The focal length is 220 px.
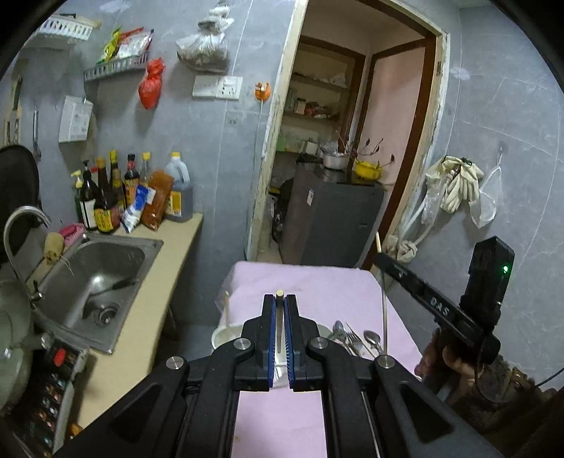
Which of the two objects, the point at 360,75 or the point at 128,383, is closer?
the point at 128,383

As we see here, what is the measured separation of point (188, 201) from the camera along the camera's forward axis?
2.447 feet

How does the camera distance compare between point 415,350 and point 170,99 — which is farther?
point 170,99

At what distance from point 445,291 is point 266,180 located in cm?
94.0

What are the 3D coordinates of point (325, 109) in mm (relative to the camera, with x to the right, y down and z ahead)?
(453, -1335, 1783)

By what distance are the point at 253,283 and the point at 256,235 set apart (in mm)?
415

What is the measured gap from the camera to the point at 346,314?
0.539 metres

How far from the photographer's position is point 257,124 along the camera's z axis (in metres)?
0.693

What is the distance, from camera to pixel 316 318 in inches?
19.94

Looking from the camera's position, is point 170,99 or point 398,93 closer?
point 170,99

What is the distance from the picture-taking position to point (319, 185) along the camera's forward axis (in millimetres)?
1246

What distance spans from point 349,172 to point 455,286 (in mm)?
1087

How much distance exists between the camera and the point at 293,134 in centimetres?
193.0

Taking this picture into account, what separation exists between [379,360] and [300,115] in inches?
86.45

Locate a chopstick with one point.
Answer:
(279, 319)

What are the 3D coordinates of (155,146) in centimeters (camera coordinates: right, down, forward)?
(-47.0, -37.8, 66.9)

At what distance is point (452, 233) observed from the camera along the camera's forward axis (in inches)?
29.84

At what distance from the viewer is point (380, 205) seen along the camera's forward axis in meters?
1.377
